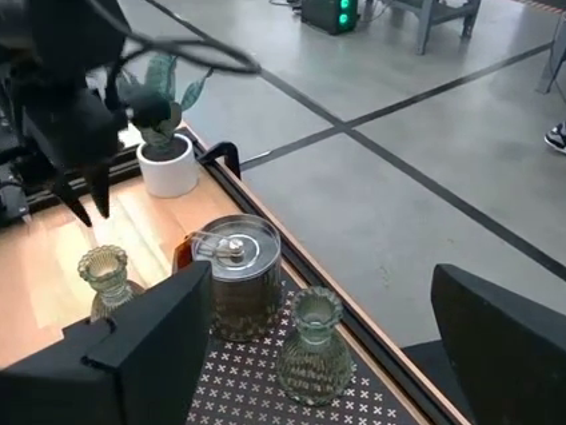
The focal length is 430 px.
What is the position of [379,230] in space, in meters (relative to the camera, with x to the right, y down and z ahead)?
(0.419, 0.077, 1.870)

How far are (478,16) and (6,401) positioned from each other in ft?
14.704

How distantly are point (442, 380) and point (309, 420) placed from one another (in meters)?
0.616

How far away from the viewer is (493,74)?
117.89 inches

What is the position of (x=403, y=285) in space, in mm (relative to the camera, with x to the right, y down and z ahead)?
(462, 278, 1651)

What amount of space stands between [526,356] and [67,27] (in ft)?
0.910

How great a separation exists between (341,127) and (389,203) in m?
0.692

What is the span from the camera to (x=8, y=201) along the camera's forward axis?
2.365 ft

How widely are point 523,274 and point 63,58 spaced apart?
5.957 feet

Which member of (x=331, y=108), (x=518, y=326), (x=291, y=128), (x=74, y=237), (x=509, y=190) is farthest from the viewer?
(x=331, y=108)

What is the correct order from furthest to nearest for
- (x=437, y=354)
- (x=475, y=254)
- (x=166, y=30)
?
1. (x=166, y=30)
2. (x=475, y=254)
3. (x=437, y=354)

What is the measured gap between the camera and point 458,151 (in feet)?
7.597

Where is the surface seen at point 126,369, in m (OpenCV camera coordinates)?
(-0.022, 0.022, 0.061)

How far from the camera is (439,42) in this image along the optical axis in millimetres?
3416

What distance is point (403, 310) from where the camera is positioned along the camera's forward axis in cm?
156.2

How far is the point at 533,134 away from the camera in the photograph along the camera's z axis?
2.427 metres

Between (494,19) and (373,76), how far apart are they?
1.631 m

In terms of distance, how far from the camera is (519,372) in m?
0.073

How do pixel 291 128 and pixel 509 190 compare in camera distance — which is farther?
pixel 291 128

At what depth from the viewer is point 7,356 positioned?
539 mm

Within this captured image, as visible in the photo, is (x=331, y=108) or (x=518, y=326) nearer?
(x=518, y=326)

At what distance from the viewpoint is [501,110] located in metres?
2.638
